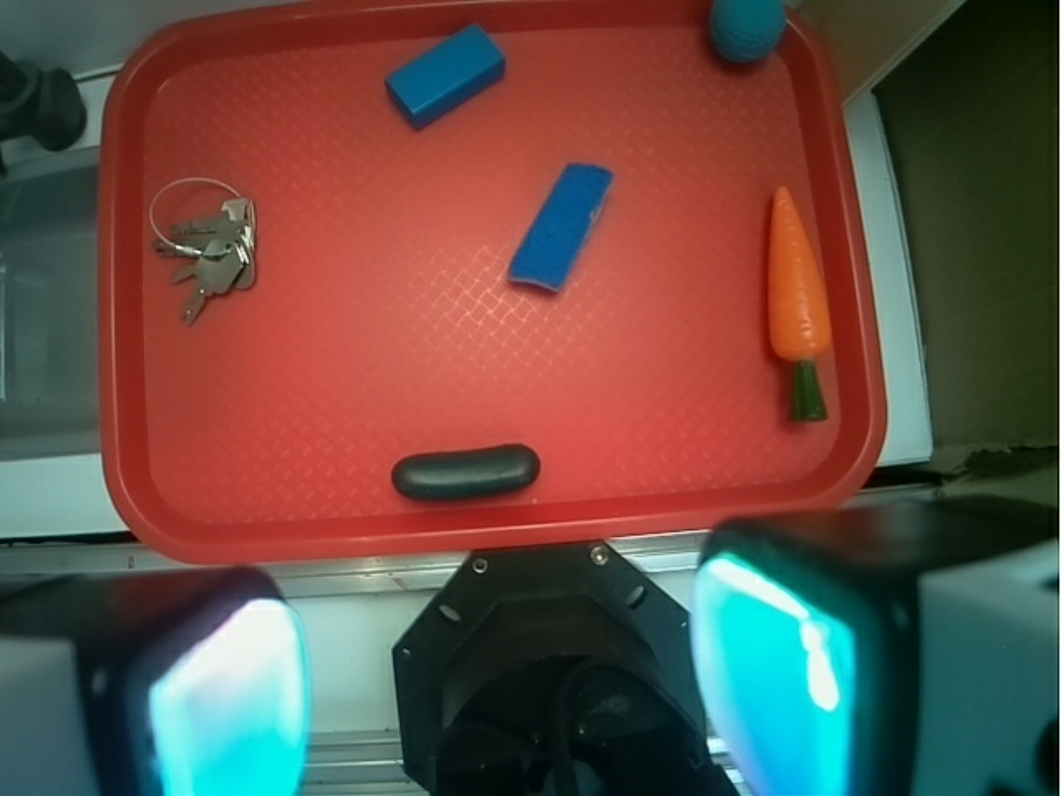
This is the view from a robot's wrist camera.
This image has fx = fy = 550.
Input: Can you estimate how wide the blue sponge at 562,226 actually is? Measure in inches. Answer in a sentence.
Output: The physical width of the blue sponge at 562,226 comes out to 1.1in.
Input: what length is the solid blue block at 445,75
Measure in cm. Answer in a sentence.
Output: At its longest, the solid blue block at 445,75 measures roughly 6.5cm.
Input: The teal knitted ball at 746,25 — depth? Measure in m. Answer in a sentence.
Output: Along the camera's viewing axis, the teal knitted ball at 746,25 is 0.277m out.
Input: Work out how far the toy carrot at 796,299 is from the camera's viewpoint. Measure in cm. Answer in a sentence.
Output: The estimated depth of the toy carrot at 796,299 from the camera is 27.5cm.
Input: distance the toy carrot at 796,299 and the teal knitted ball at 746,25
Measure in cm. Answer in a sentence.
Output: Measured in 3D, the distance from the toy carrot at 796,299 to the teal knitted ball at 746,25 is 15.1cm.
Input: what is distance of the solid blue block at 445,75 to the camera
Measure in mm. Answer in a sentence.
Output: In camera coordinates, the solid blue block at 445,75 has a depth of 291mm.
